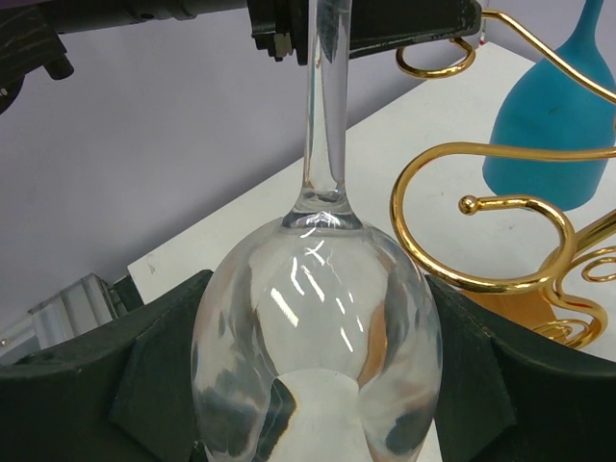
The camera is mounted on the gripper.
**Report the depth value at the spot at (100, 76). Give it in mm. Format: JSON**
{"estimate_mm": 431}

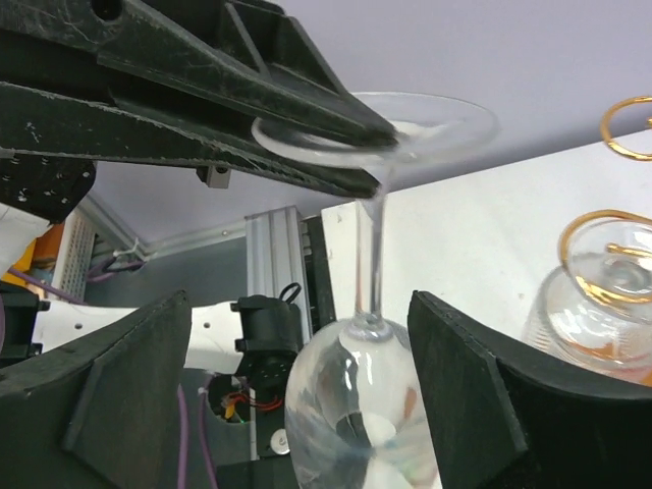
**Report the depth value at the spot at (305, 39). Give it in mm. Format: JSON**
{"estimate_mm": 149}

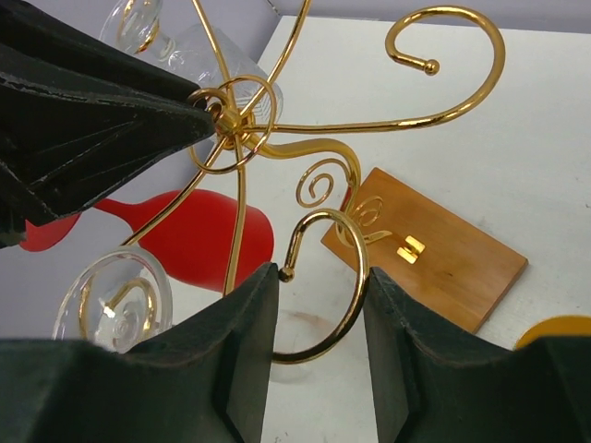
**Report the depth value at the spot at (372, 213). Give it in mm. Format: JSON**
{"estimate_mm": 489}

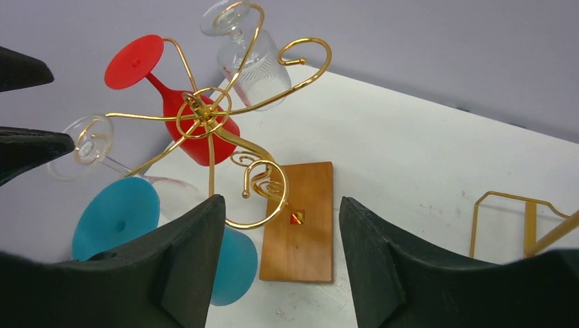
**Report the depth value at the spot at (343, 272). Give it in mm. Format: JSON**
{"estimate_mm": 471}

